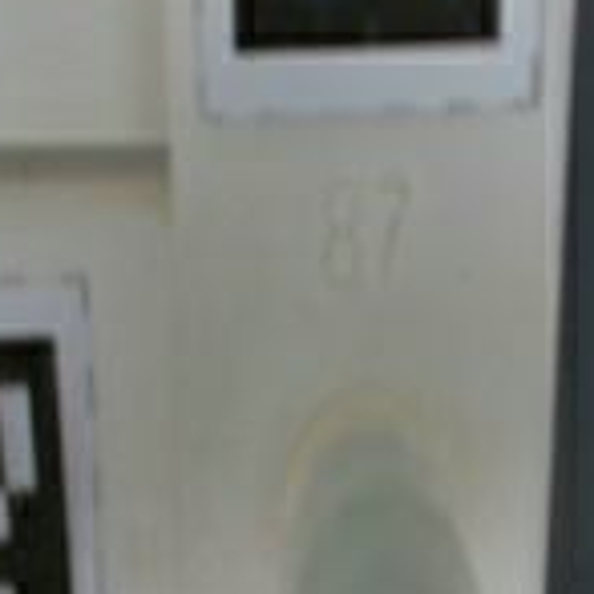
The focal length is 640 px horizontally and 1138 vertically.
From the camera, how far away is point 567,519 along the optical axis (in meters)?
0.160

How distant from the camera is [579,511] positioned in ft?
0.523

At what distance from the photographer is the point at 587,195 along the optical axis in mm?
149

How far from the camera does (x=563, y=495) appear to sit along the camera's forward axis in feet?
0.522

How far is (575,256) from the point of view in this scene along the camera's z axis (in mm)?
150

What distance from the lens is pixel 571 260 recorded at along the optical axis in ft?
0.494
